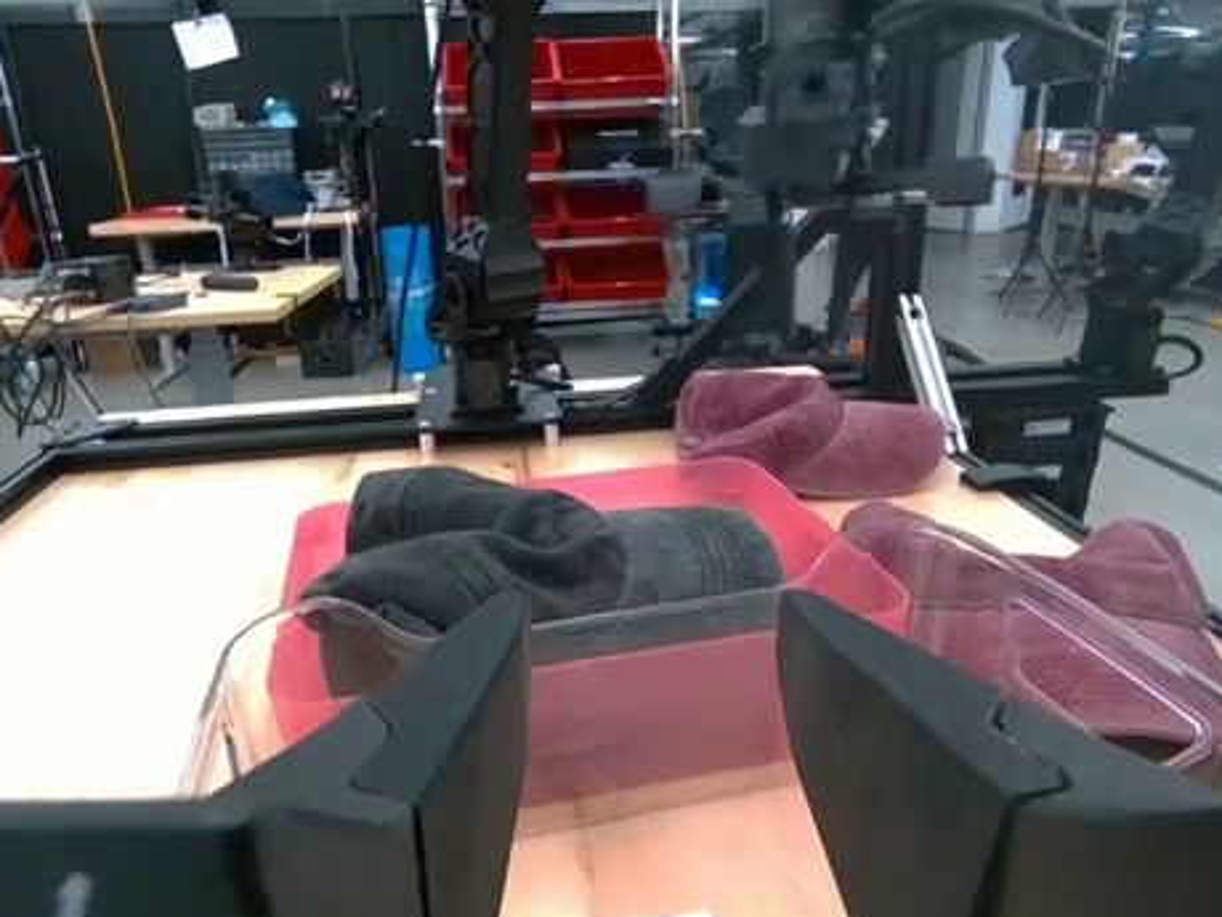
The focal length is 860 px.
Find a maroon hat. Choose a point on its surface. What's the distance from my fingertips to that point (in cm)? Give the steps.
Where the fingertips would meet: pixel (661, 637), depth ≈ 11.0 cm
Maroon hat: pixel (848, 450), depth ≈ 61.2 cm
Forward = object depth − fingertip depth = 61.2 − 11.0 = 50.2 cm
Right of the fingertips ≈ 18.0 cm
Down from the fingertips ≈ -4.5 cm
Distance = √(forward² + right² + down²) = √(50.2² + 18.0² + (-4.5)²) = 53.5 cm
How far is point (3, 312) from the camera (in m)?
1.880
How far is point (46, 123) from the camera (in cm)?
378.9
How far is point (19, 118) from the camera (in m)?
3.778
